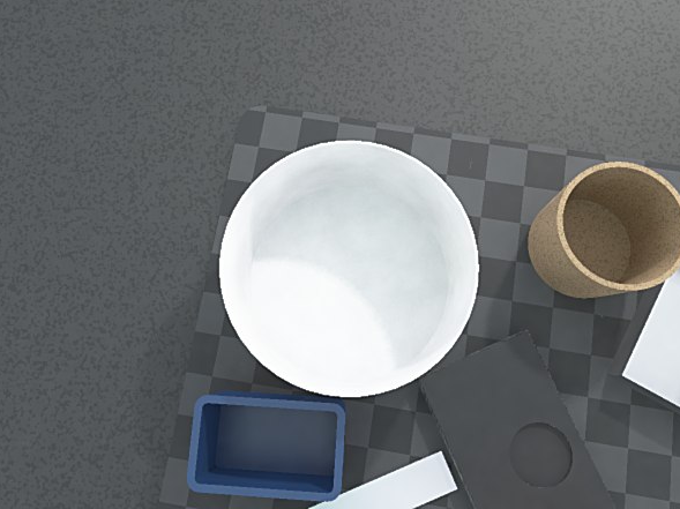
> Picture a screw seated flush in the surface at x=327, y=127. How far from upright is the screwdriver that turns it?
About 0°.
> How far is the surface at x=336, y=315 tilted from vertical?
About 90°.
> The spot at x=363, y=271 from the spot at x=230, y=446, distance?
About 0.16 m.
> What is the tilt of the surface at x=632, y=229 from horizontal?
About 86°.
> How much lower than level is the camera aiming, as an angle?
About 80°.
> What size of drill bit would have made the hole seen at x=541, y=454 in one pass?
About 0.04 m.
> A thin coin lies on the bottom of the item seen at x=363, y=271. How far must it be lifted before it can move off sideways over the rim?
About 0.08 m.
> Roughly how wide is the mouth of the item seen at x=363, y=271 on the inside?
About 0.16 m.
